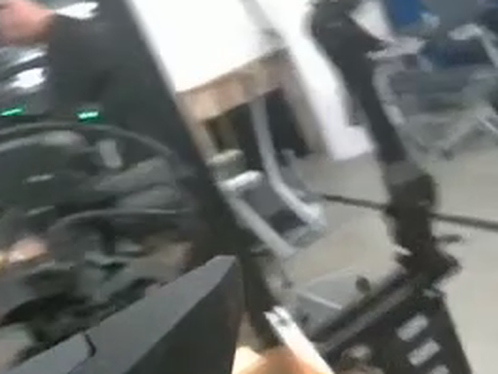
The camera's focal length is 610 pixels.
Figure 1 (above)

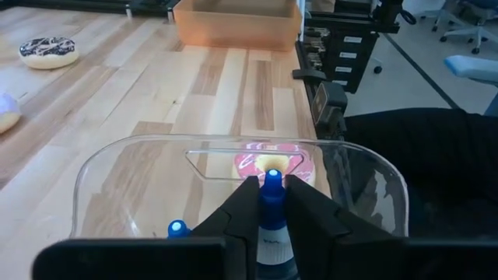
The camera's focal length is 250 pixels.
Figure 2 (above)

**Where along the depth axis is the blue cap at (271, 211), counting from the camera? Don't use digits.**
Ten centimetres

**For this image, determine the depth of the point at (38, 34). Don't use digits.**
Fifty-three centimetres

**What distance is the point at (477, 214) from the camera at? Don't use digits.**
Fifty centimetres

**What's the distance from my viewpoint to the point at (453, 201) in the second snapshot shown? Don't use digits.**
Fifty-four centimetres

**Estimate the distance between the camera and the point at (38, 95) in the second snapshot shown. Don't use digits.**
Thirty-six centimetres

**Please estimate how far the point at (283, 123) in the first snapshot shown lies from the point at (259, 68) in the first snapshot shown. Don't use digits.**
Forty-eight centimetres

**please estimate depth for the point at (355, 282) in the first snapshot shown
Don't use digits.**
Two hundred eighty-seven centimetres

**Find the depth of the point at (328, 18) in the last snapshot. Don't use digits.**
Sixty-six centimetres

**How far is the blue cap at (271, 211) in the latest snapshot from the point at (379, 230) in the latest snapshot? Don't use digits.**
Five centimetres

